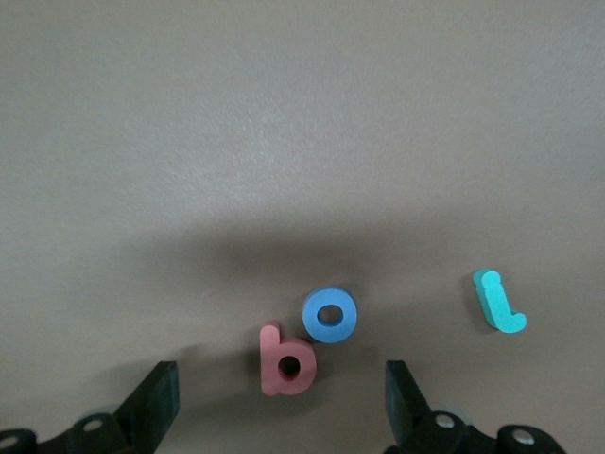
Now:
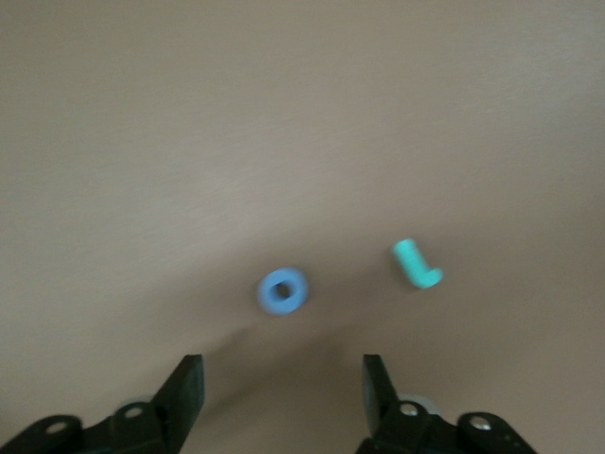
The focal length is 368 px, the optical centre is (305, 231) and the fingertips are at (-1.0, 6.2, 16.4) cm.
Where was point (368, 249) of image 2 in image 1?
[440, 273]
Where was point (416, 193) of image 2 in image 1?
[512, 214]
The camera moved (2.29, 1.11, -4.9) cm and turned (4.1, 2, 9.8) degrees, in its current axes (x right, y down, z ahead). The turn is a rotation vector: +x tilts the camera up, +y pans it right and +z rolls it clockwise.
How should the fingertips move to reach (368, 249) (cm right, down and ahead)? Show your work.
In image 1: (440, 273)
Lens distortion: small
With the camera's turn undone = (440, 273) rotated by (-4.1, -2, -9.8) degrees = (434, 277)
Shift in x = 434 - 368 = 66 px
Pixels from centre = 434 - 305 = 129 px
Depth = (focal length * move right - pixels from centre * move ahead) / shift = (368 * 2.29 - 129 * (-4.9)) / 66 = (842.72 - (-632.1)) / 66 = 1474.82 / 66 = 22.3 cm
Right of the camera = (x - centre x) * depth / focal length = (368 - 305) * 22.3 / 368 = 3.8 cm
Down from the camera = (y - centre y) * depth / focal length = (249 - 231) * 22.3 / 368 = 1.1 cm
From the fingertips = (right, down, depth) - fingertips = (3.8, 1.1, 22.3) - (-1.0, 6.2, 16.4) = (4.8, -5.1, 5.9) cm
Would the fingertips close on that exact spot? no
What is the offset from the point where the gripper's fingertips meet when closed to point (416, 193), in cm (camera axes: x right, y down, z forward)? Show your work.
In image 1: (512, 214)
Lens distortion: small
With the camera's turn undone = (512, 214) rotated by (-4.1, -2, -9.8) degrees = (491, 207)
Shift in x = 491 - 416 = 75 px
Pixels from centre = 491 - 305 = 186 px
Depth = (focal length * move right - pixels from centre * move ahead) / shift = (368 * 2.29 - 186 * (-4.9)) / 75 = (842.72 - (-911.4)) / 75 = 1754.12 / 75 = 23.4 cm
Right of the camera = (x - centre x) * depth / focal length = (416 - 305) * 23.4 / 368 = 7.1 cm
Down from the camera = (y - centre y) * depth / focal length = (193 - 231) * 23.4 / 368 = -2.4 cm
From the fingertips = (right, down, depth) - fingertips = (7.1, -2.4, 23.4) - (-1.0, 6.2, 16.4) = (8.1, -8.6, 7.0) cm
Would the fingertips close on that exact spot? no
